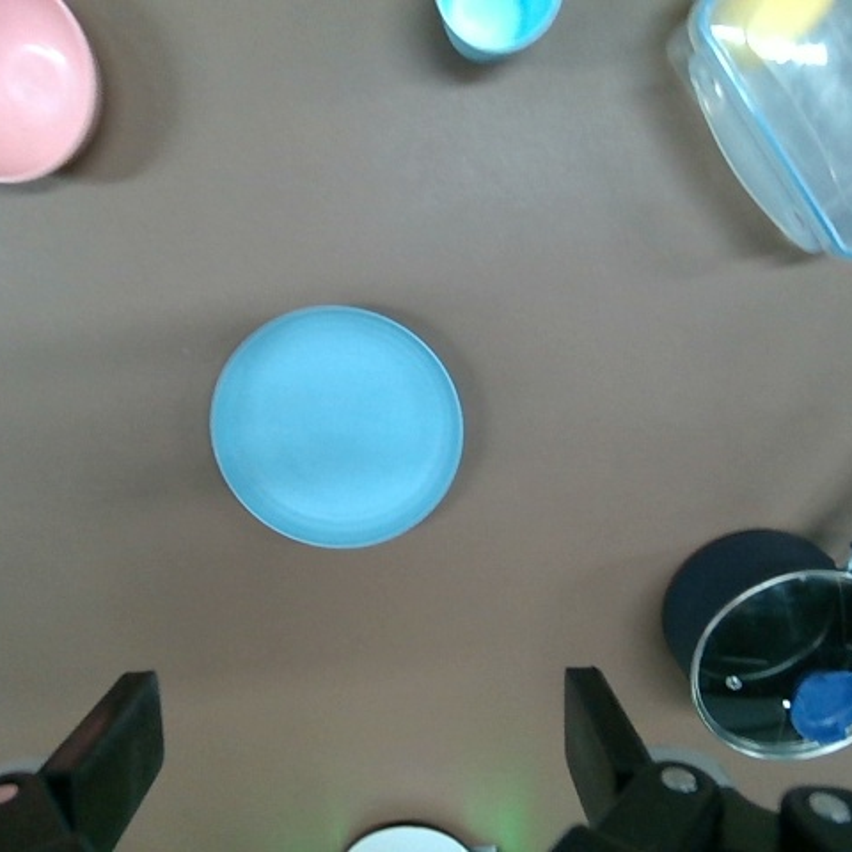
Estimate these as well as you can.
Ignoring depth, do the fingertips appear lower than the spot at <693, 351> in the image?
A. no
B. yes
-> B. yes
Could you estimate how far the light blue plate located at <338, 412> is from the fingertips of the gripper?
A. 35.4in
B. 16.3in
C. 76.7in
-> B. 16.3in
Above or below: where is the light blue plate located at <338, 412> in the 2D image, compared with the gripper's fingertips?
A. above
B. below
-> A. above
